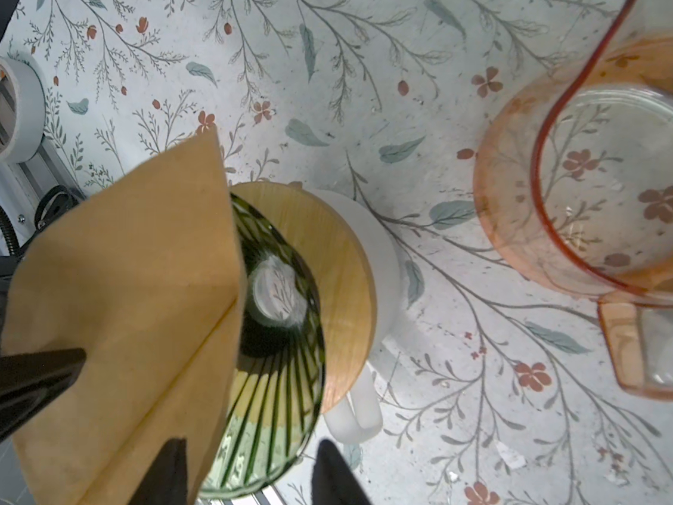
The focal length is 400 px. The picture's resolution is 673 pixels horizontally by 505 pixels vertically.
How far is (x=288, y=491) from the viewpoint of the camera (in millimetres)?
290

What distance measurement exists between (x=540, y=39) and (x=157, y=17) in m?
0.254

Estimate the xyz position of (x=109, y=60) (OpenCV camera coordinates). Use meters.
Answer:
(-0.188, -0.150, 0.297)

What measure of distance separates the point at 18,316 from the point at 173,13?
26.0cm

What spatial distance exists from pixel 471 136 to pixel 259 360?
0.161 metres

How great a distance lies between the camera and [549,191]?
231mm

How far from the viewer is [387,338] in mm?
260

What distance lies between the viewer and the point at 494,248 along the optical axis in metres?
0.237

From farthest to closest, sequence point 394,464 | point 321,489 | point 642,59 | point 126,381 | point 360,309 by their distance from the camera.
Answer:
point 394,464 > point 642,59 > point 360,309 > point 126,381 > point 321,489

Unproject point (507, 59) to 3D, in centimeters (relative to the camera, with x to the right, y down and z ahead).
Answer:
(8.6, -9.5, 22.9)

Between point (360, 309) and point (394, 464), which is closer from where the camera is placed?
point (360, 309)

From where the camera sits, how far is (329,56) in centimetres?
25.2

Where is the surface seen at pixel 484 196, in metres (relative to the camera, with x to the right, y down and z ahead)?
(0.075, -0.029, 0.234)

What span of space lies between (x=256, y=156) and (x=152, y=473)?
0.226m

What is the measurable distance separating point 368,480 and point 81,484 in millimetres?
195

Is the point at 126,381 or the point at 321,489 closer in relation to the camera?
the point at 321,489

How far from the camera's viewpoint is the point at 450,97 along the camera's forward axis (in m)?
0.238

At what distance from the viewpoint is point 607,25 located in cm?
21.8

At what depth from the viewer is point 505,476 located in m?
0.251

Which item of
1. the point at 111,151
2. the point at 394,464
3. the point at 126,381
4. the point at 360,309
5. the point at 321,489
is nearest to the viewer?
the point at 321,489

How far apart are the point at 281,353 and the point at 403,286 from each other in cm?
10.8

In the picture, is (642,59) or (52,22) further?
(52,22)

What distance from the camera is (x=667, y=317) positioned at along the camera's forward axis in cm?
16.0
